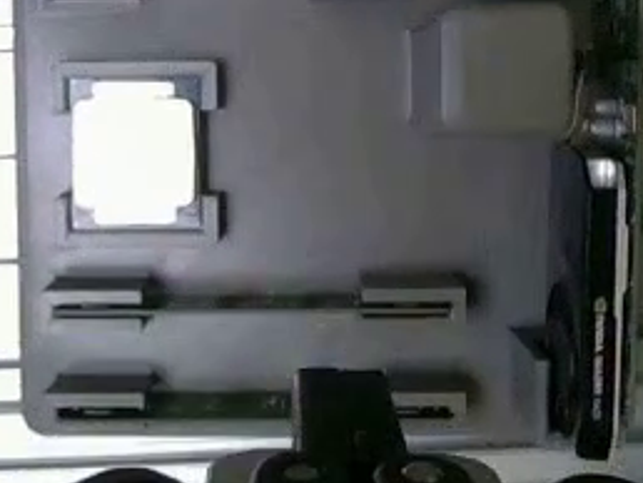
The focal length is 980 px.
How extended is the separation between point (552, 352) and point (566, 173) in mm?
64

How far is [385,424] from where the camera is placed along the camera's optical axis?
136 mm

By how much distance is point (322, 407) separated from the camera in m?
0.14

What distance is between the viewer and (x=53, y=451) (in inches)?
14.85

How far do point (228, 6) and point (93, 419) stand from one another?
153mm

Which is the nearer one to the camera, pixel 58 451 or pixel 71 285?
pixel 71 285

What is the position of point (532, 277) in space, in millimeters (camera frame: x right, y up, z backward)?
(75, -12, -361)

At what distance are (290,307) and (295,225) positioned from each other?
0.03 m

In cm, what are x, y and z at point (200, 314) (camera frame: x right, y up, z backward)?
(-4.4, -2.6, -36.1)

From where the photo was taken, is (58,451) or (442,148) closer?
(442,148)

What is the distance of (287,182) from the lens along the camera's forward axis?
0.35m

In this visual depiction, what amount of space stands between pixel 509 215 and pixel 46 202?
0.550ft

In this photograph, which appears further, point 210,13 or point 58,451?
point 58,451

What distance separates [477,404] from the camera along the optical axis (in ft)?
1.21

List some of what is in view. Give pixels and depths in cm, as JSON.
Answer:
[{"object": "ram", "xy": [218, 399], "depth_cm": 36.5}]

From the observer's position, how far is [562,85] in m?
0.21

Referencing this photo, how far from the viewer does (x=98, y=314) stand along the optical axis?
0.34m

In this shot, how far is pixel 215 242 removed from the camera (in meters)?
0.35
